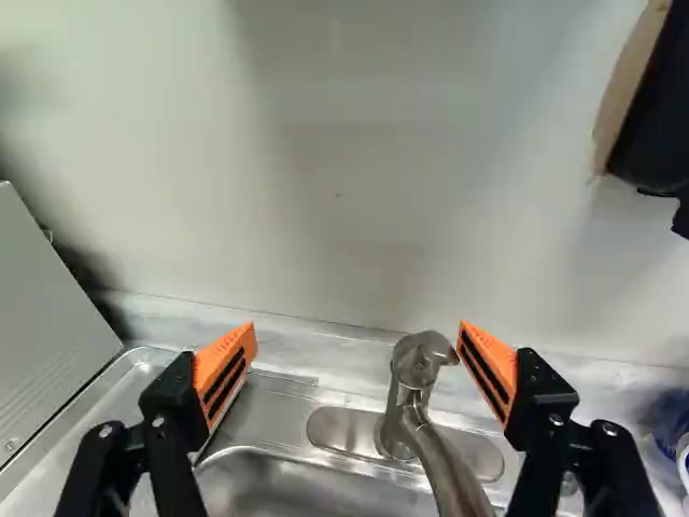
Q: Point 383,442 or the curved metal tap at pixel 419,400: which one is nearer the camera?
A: The curved metal tap at pixel 419,400
